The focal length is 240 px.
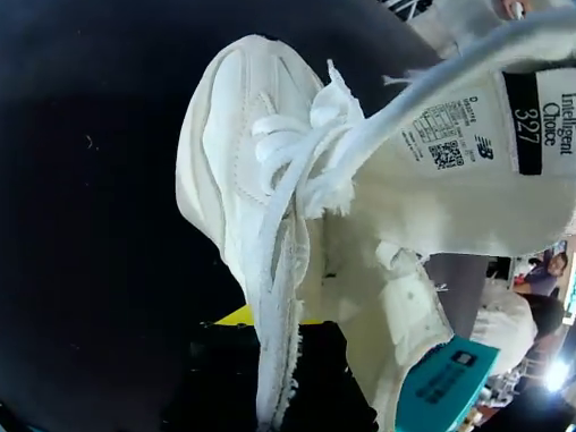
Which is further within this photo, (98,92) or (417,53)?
(417,53)

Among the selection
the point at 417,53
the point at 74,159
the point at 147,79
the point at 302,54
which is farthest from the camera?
the point at 417,53

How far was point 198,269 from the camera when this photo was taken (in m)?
0.157

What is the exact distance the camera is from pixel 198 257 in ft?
0.514

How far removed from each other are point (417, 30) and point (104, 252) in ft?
2.964

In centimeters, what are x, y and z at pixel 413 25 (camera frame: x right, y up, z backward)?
(42.0, 59.9, -50.6)

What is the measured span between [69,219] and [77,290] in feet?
0.166

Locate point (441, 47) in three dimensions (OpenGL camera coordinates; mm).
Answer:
(496, 514, -492)

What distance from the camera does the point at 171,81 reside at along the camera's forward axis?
0.458ft

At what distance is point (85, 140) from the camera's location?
0.112 m

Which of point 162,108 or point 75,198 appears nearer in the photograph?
point 75,198

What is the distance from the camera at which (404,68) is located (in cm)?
28.4

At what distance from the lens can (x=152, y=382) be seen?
136 mm

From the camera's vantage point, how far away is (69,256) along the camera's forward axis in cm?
11.0

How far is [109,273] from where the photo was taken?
0.125 m

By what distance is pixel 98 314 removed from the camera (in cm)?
11.9

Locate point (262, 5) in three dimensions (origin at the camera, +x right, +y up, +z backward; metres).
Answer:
(-0.021, 0.212, -0.171)

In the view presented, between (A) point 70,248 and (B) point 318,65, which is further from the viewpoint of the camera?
(B) point 318,65

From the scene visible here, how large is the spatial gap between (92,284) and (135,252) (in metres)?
0.042

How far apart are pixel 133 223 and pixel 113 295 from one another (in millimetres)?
54

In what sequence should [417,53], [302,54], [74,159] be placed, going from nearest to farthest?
[74,159] → [302,54] → [417,53]

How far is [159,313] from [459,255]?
1.625ft

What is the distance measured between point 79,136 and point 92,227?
64 millimetres
